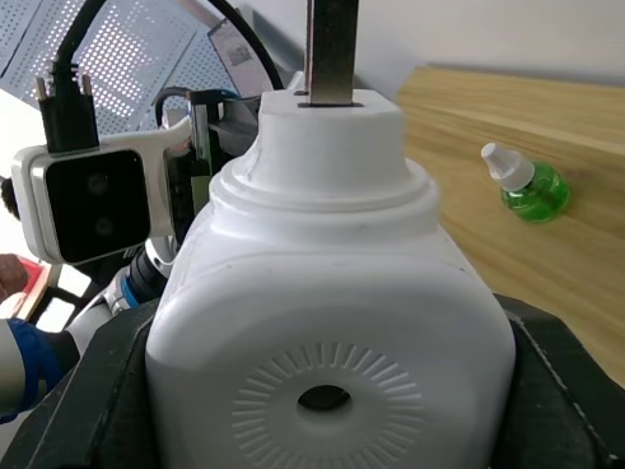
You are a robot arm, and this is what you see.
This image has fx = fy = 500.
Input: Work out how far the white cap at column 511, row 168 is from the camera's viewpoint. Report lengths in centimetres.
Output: 38.3 centimetres
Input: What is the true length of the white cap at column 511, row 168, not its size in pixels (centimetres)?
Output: 4.6 centimetres
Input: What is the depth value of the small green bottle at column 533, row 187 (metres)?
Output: 0.394 metres
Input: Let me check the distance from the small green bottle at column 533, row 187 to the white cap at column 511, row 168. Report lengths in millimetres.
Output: 30 millimetres
